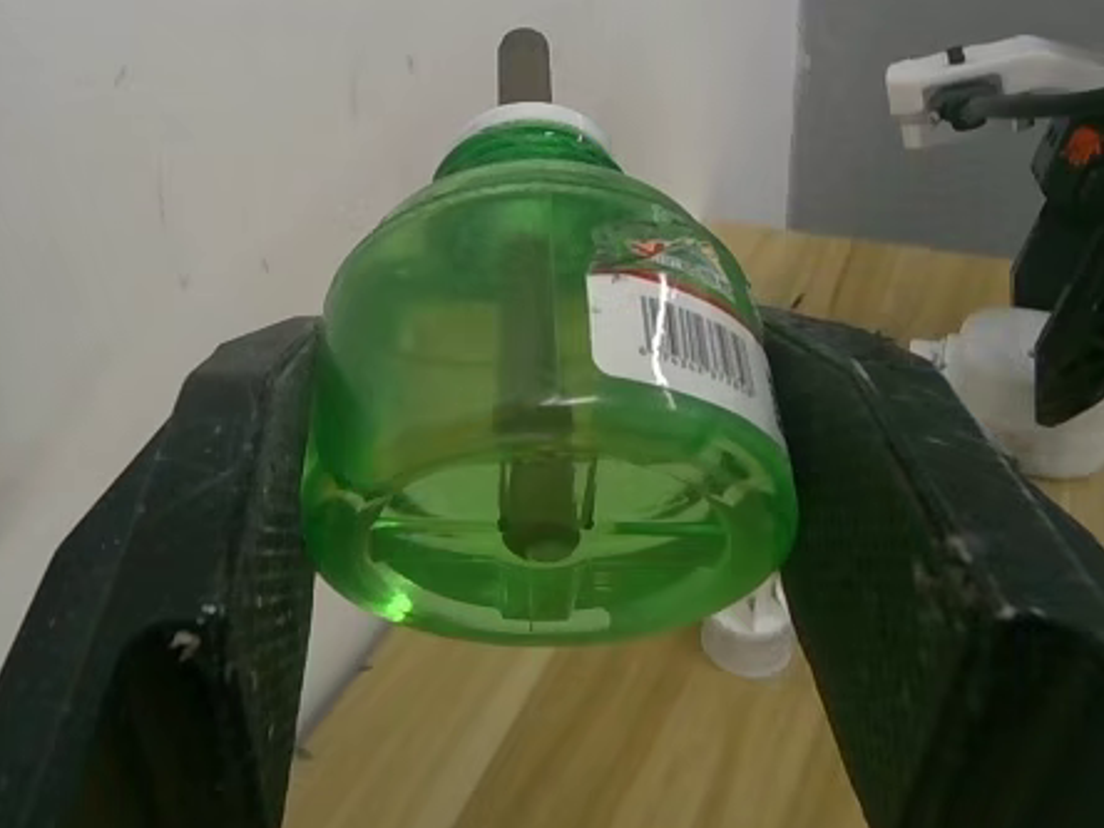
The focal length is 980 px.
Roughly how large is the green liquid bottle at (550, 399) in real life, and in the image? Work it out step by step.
Actual size ≈ 5.9 cm
Edge pixels: (550, 105), (550, 645)
Size in pixels = 645 - 105 = 540 px
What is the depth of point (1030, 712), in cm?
6.0
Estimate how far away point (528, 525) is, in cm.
8.1
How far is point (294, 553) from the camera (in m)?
0.08
